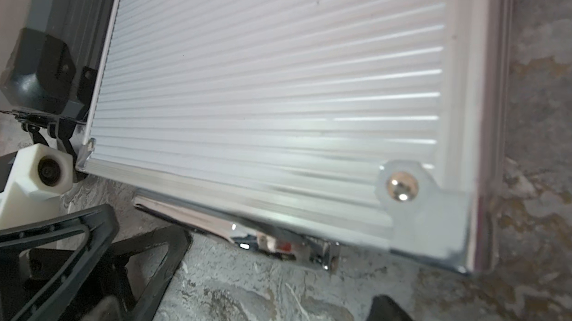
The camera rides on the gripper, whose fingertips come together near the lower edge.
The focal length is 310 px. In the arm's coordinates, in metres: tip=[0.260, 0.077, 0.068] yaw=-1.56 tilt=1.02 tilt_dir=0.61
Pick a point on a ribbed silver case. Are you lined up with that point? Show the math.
Ribbed silver case: pixel (277, 34)
Where the gripper would land if it went straight down: (342, 295)
Offset right in the picture ~ 0.016 m, after correcting for the viewing angle (in raw pixels, the point is left of the landing spot)
Offset up in the picture ~ 0.085 m
Picture right, in the arm's axes = (cos(yaw), sin(yaw)) = (cos(-1.56), sin(-1.56)) = (0.011, -1.000)
Picture up, in the arm's axes = (-sin(yaw), cos(yaw)) = (1.000, 0.011)
Move = offset right * picture right + offset up * picture up = 0.016 * (0.011, -1.000) + 0.085 * (1.000, 0.011) = (0.085, -0.015) m
Target = tip + move = (0.260, 0.077) + (0.085, -0.015) = (0.345, 0.062) m
Distance to move = sqrt(0.085**2 + (-0.015)**2) = 0.086 m
Lined up (within 0.02 m)? 0.086 >= 0.02, so no
